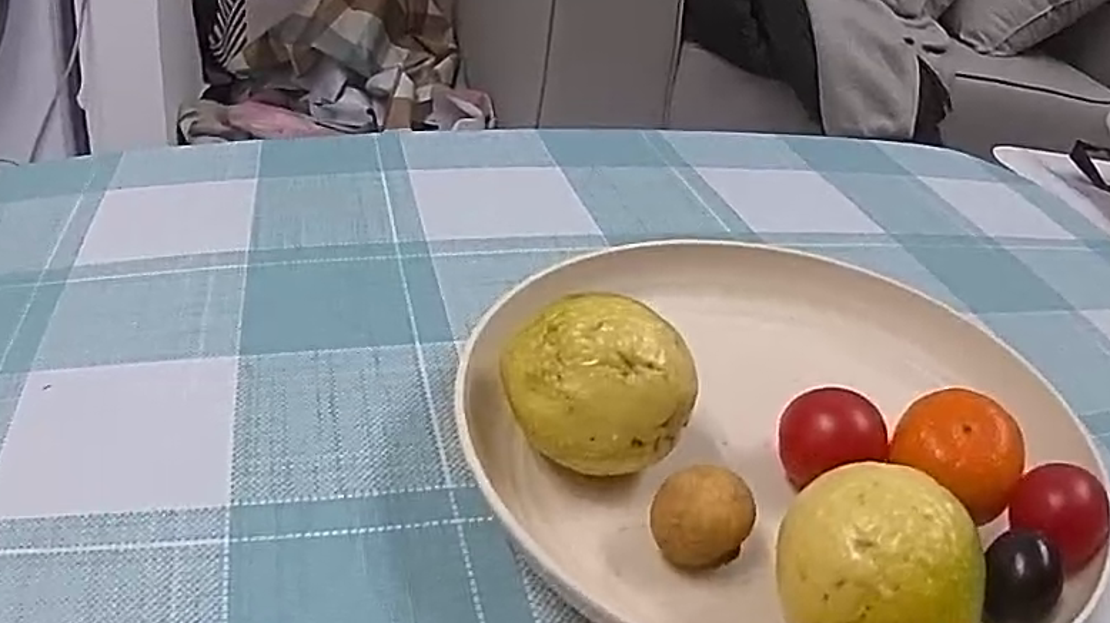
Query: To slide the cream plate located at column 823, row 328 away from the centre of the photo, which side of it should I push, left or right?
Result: left
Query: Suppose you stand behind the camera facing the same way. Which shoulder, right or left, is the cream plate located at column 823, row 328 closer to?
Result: right
